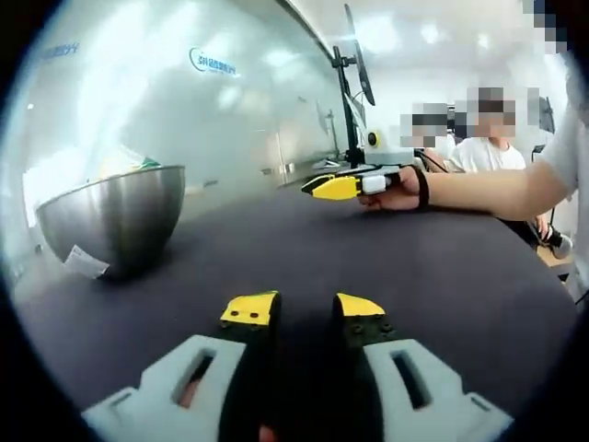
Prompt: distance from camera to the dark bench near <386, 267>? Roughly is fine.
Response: 17 centimetres

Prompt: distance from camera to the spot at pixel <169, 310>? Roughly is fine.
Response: 13 centimetres

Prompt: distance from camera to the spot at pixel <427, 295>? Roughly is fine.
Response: 12 centimetres

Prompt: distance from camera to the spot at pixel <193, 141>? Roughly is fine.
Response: 50 centimetres

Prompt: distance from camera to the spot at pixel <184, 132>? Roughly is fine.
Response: 46 centimetres

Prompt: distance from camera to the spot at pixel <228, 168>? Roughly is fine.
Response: 65 centimetres

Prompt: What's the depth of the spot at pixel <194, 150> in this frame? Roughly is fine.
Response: 51 centimetres

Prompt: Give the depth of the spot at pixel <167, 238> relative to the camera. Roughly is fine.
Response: 23 centimetres

